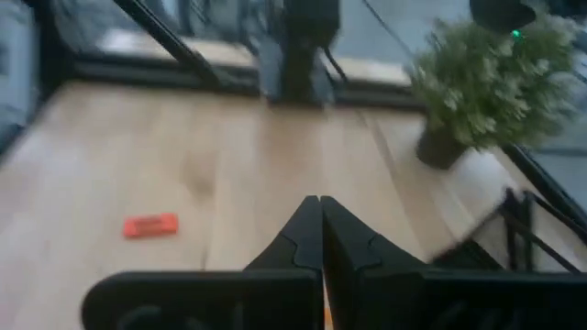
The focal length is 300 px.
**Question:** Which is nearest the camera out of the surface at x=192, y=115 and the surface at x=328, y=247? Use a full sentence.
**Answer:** Checking the surface at x=192, y=115 against the surface at x=328, y=247, the one with less depth is the surface at x=328, y=247.

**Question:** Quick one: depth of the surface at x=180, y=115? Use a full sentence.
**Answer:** The z-distance from the camera to the surface at x=180, y=115 is 0.432 m.

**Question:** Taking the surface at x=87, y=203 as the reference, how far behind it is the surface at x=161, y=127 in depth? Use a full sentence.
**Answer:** How much farther the surface at x=161, y=127 is than the surface at x=87, y=203 from the camera: 0.100 m.

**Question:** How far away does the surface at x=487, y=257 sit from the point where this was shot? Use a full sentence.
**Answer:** The surface at x=487, y=257 has a depth from the camera of 0.299 m.

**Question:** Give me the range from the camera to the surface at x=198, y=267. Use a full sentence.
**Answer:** From the viewpoint of this photo, the surface at x=198, y=267 is 0.281 m away.

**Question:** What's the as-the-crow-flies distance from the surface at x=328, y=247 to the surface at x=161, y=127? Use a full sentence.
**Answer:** The Euclidean distance from the surface at x=328, y=247 to the surface at x=161, y=127 measures 0.383 m.

